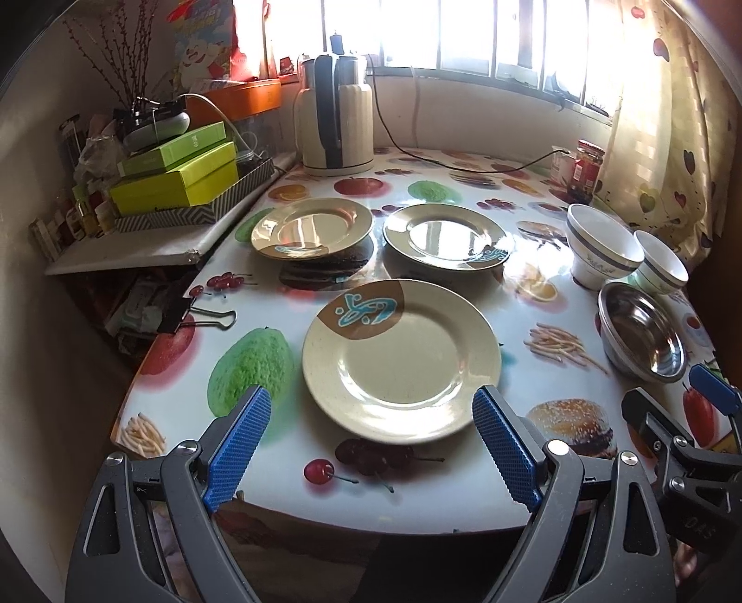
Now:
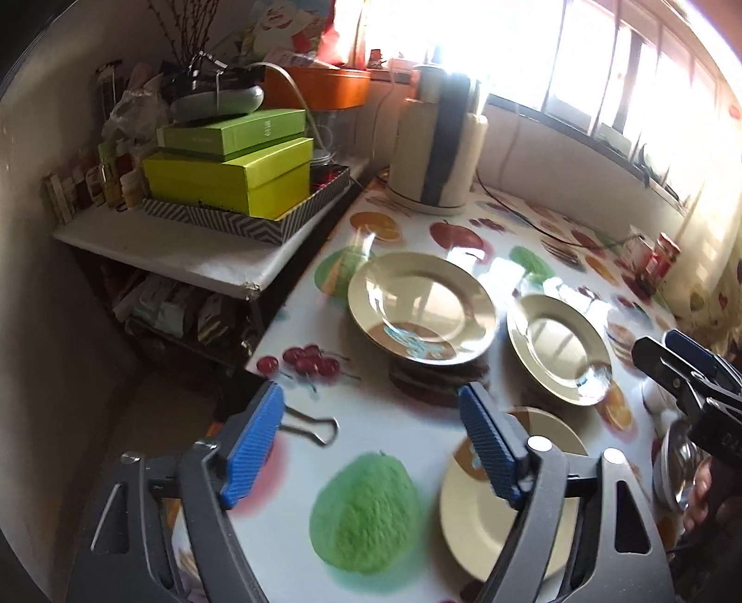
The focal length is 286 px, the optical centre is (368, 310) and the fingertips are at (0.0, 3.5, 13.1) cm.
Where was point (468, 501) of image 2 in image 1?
[333, 352]
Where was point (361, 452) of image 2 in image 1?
[251, 330]
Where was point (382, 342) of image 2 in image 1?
[270, 254]
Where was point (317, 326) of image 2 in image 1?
[232, 261]
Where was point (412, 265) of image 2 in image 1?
[307, 207]
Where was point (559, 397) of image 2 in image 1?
[440, 269]
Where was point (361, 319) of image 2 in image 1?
[257, 244]
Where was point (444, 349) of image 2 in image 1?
[319, 250]
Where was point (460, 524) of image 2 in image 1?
[322, 370]
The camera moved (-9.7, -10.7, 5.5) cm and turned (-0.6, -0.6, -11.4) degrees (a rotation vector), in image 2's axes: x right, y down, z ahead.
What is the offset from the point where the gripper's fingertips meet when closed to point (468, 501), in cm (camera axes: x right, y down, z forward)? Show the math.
In image 1: (333, 352)
Lens distortion: too large to triangulate
Estimated depth ≈ 15.6 cm
Right of the camera ≈ 6.9 cm
Down from the camera ≈ 13.1 cm
Offset = (right, down, depth) − fingertips = (6.9, 13.1, 15.6) − (0.0, 3.5, 13.1) = (6.9, 9.6, 2.5) cm
Is that point where the fingertips would close? no
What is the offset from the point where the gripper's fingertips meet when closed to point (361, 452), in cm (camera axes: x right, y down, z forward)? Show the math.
In image 1: (251, 330)
Lens distortion: too large to triangulate
Estimated depth ≈ 18.4 cm
Right of the camera ≈ -0.6 cm
Down from the camera ≈ 10.0 cm
Offset = (right, down, depth) − fingertips = (-0.6, 10.0, 18.4) − (0.0, 3.5, 13.1) = (-0.6, 6.5, 5.3) cm
Is that point where the fingertips would close? no
